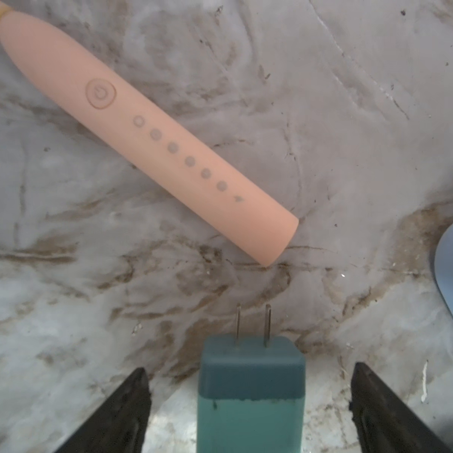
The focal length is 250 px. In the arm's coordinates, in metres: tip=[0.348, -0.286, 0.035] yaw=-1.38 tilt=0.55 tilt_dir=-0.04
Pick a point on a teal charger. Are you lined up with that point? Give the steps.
Teal charger: at (251, 384)
Going straight down, the gripper lands at: (246, 379)
Error right in the image ≈ 0.002 m
Error up in the image ≈ -0.002 m
Image right, in the arm's axes = (cos(yaw), sin(yaw)) = (cos(-1.38), sin(-1.38)) = (0.190, -0.982)
Image up, in the arm's axes = (-sin(yaw), cos(yaw)) = (0.982, 0.190)
Move = error right · image right + error up · image up = 0.002 · (0.190, -0.982) + (-0.002) · (0.982, 0.190) = (-0.002, -0.002) m
New position = tip + move = (0.348, -0.286) + (-0.002, -0.002) = (0.346, -0.288) m
Length of the move = √((-0.002)² + (-0.002)²) = 0.003 m
Lined up (within 0.02 m)? 0.003 < 0.02, so yes
